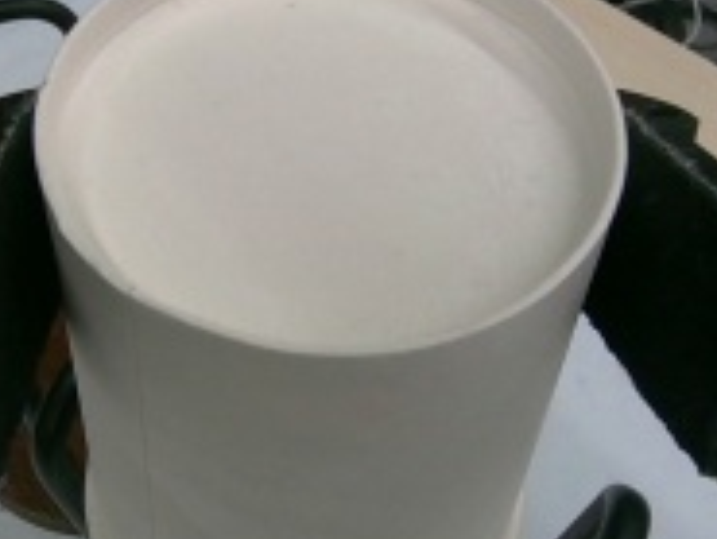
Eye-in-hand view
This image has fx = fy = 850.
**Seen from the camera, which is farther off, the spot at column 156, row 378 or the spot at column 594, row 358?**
the spot at column 594, row 358

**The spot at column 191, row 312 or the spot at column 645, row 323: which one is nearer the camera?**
the spot at column 191, row 312

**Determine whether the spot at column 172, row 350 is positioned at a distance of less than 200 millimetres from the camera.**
yes

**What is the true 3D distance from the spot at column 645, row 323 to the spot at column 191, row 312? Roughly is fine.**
51 millimetres

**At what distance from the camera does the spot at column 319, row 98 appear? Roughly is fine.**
94 millimetres

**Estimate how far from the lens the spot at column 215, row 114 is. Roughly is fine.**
92 millimetres

